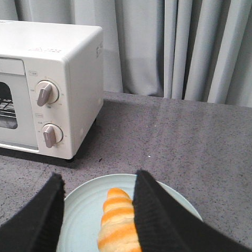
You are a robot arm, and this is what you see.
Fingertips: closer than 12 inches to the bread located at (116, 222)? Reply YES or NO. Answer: YES
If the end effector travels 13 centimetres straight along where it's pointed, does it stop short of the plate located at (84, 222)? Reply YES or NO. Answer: YES
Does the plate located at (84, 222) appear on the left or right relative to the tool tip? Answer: left
